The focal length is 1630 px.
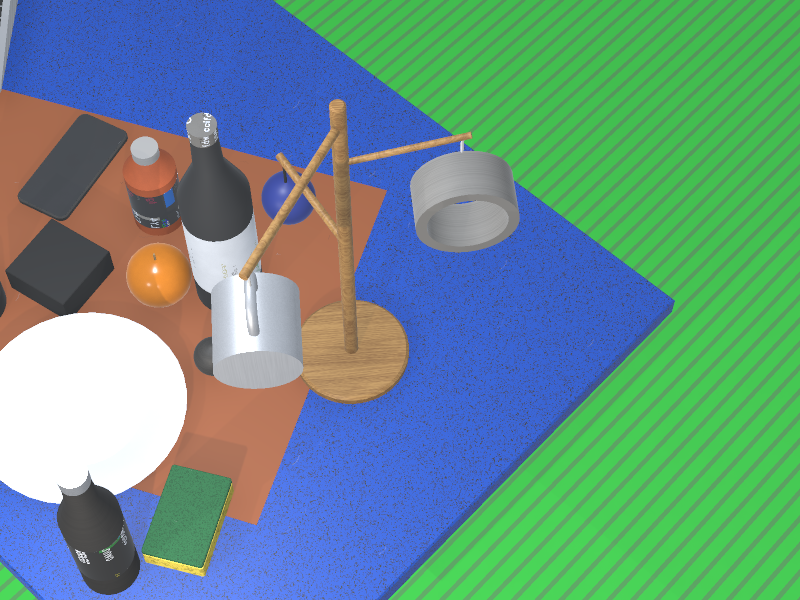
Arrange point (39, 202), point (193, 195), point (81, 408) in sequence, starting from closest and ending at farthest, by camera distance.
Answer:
point (193, 195)
point (81, 408)
point (39, 202)

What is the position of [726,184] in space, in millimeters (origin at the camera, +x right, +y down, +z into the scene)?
(573, -203, 2857)

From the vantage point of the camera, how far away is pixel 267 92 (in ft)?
6.49

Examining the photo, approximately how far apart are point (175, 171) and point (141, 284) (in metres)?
0.13

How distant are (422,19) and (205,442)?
58.90 inches

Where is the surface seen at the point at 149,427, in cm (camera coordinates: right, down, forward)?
(-26.8, 13.6, 173.7)

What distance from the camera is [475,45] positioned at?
3.02 metres

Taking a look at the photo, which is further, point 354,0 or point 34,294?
point 354,0

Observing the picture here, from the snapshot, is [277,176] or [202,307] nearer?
[277,176]

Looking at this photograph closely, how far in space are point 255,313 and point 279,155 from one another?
1.013 ft

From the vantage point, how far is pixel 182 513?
1664 millimetres

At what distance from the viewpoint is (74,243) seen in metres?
1.82

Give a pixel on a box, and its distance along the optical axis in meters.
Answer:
(60, 269), 1.803 meters

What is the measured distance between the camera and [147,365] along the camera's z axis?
69.82 inches

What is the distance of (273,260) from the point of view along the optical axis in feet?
6.08

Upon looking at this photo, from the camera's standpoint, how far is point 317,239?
6.129 feet

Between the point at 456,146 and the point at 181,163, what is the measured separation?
326mm

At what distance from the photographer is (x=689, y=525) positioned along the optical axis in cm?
253.1
